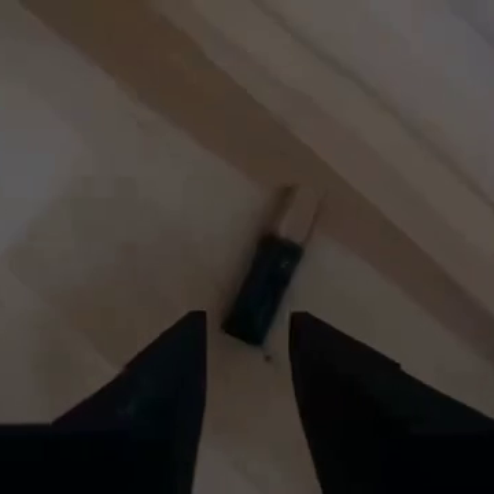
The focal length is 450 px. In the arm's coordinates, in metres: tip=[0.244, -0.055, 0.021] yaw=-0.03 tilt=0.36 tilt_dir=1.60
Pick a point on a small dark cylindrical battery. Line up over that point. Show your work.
Small dark cylindrical battery: pixel (268, 280)
Going straight down, the gripper lands at: (244, 312)
Error right in the picture ~ 0.007 m
Error up in the picture ~ 0.009 m
Picture right, in the arm's axes = (cos(yaw), sin(yaw)) = (cos(-0.03), sin(-0.03)) = (1.000, -0.030)
Picture up, in the arm's axes = (-sin(yaw), cos(yaw)) = (0.030, 1.000)
Move = error right * picture right + error up * picture up = 0.007 * (1.000, -0.030) + 0.009 * (0.030, 1.000) = (0.007, 0.009) m
Goal = tip + move = (0.244, -0.055) + (0.007, 0.009) = (0.251, -0.046) m
Length of the move = sqrt(0.007**2 + 0.009**2) = 0.011 m
Lined up already (within 0.02 m)? 0.011 < 0.02, so yes
